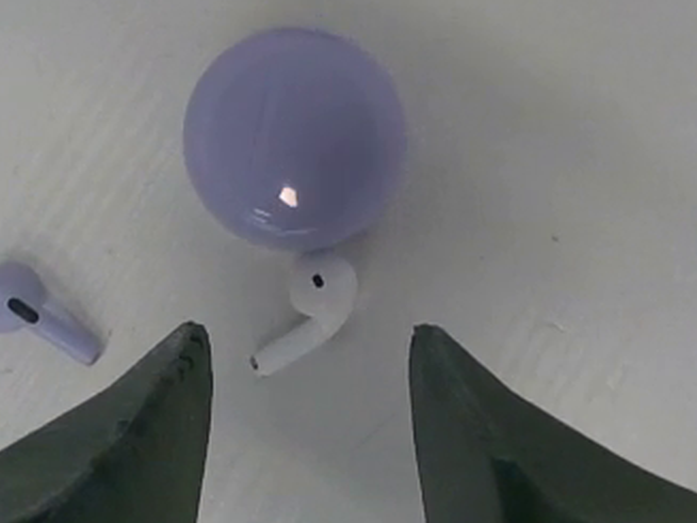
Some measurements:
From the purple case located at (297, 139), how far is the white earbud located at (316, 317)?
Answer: roughly 42 millimetres
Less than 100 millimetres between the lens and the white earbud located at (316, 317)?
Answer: nope
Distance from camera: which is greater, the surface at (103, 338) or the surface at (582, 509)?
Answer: the surface at (103, 338)
